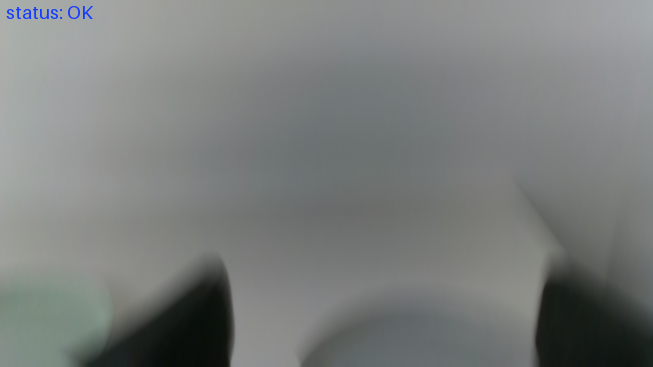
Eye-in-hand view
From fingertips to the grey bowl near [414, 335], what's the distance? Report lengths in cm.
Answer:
29.6cm.
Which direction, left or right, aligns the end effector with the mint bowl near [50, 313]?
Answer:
Left.
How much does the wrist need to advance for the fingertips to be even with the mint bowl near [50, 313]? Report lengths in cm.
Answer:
26.4cm.
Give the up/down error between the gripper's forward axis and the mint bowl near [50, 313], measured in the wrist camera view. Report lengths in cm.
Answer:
19.1cm down.
